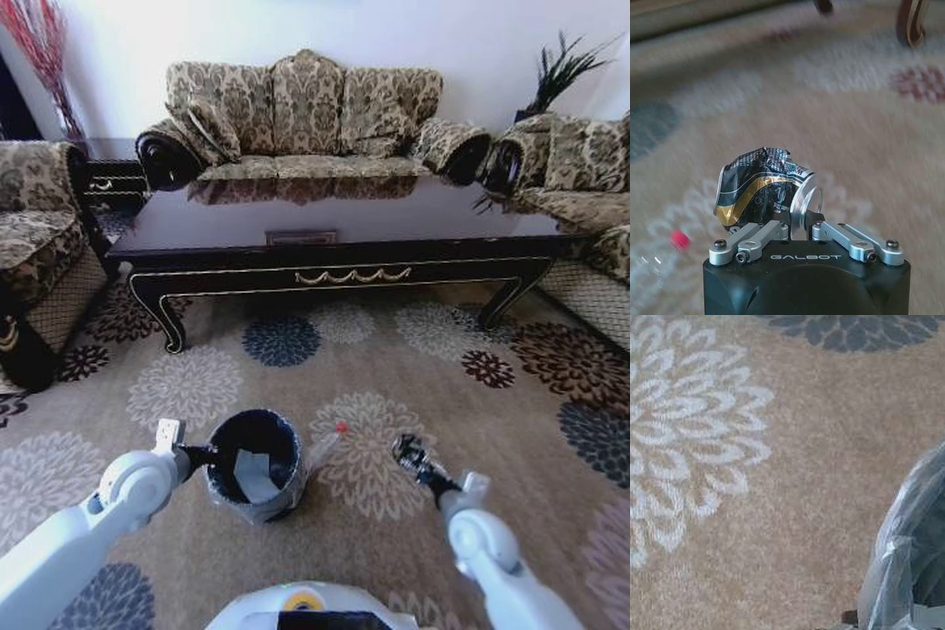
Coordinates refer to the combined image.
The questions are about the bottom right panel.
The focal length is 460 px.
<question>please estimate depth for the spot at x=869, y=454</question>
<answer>Approx. 56.8 centimeters</answer>
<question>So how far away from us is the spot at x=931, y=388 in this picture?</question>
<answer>Approx. 64.0 centimeters</answer>
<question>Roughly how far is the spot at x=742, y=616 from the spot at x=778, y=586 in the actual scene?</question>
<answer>Approx. 4.6 centimeters</answer>
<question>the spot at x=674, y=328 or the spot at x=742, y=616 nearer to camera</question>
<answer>The spot at x=742, y=616</answer>
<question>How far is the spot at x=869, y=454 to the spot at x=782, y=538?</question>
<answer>Approx. 16.0 centimeters</answer>
